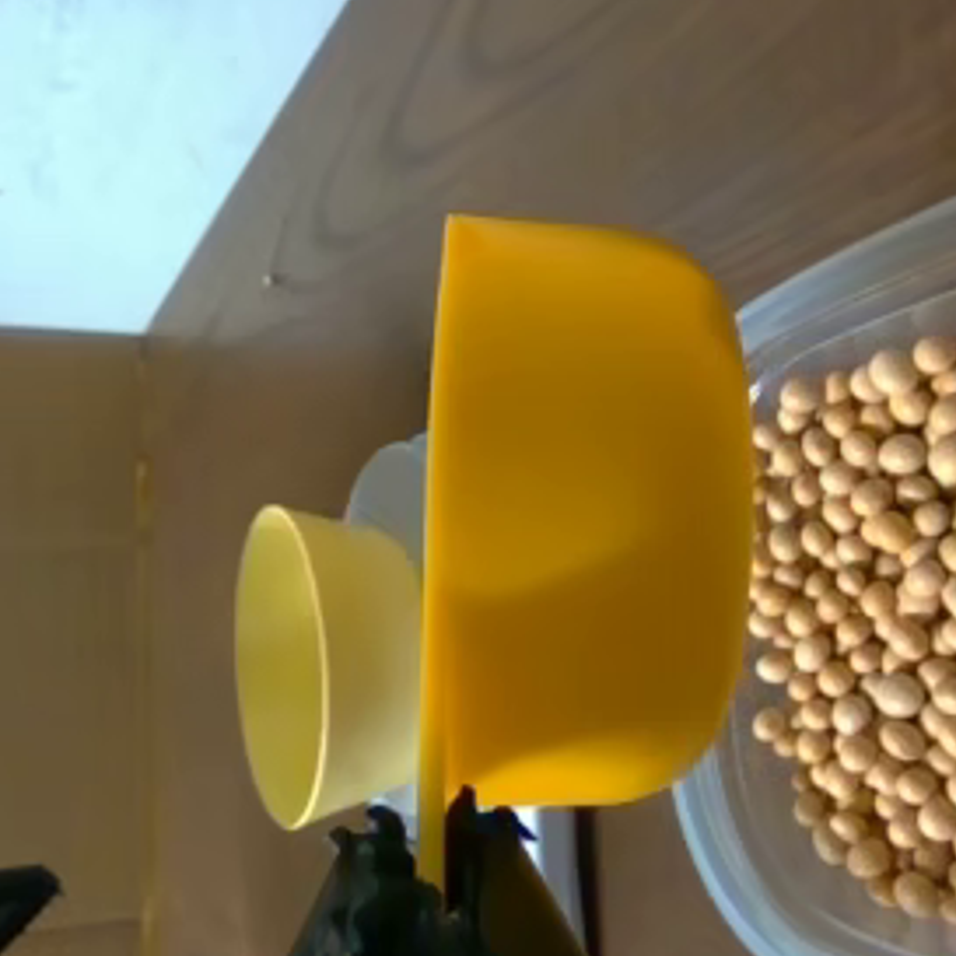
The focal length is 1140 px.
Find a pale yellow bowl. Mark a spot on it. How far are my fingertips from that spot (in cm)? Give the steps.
Where the fingertips would meet: at (393, 930), depth ≈ 9.5 cm
Pale yellow bowl: at (323, 586), depth ≈ 37.9 cm
Forward = object depth − fingertip depth = 37.9 − 9.5 = 28.4 cm
Right of the fingertips ≈ -2.4 cm
Down from the fingertips ≈ -1.0 cm
Straight-line distance = √(forward² + right² + down²) = √(28.4² + (-2.4)² + (-1.0)²) = 28.5 cm
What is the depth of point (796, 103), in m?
0.29
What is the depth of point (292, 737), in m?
0.47
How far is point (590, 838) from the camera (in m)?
0.38
